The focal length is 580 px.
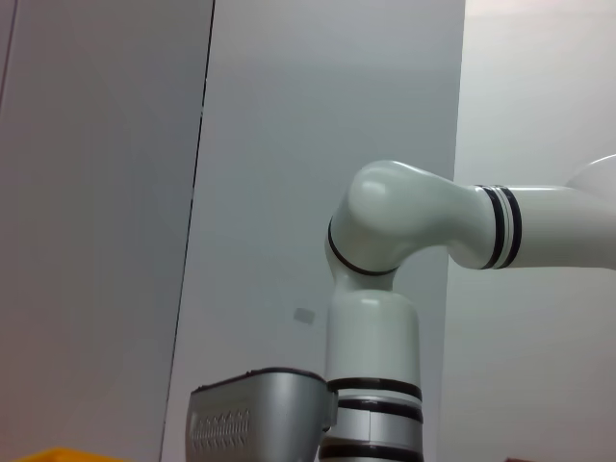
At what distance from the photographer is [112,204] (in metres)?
0.720

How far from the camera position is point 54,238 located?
62.0 centimetres

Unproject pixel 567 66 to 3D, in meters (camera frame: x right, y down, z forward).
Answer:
(1.009, -0.635, 2.251)

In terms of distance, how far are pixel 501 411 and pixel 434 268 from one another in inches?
71.31

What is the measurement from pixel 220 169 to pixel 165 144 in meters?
0.113

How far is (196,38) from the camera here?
0.921 meters

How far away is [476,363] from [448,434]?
319 mm

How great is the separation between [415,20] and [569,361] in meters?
1.915

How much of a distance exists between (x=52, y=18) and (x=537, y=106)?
2035mm

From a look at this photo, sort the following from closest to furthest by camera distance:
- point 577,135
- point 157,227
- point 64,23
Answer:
point 64,23, point 157,227, point 577,135

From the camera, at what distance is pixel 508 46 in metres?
2.307

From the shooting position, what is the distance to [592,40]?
2.243 meters

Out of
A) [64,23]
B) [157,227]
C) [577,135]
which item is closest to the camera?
[64,23]

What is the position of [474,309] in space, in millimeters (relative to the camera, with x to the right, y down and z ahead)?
(718, 316, 2456)

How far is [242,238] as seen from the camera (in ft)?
2.974

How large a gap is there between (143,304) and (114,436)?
0.172m

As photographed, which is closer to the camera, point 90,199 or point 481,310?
point 90,199

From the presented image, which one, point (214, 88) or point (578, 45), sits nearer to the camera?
point (214, 88)

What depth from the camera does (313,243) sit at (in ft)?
2.891

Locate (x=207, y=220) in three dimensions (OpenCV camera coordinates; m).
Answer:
(-0.148, -0.020, 0.923)

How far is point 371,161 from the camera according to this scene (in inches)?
34.67

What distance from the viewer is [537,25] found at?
7.516ft

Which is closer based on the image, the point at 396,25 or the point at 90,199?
the point at 90,199
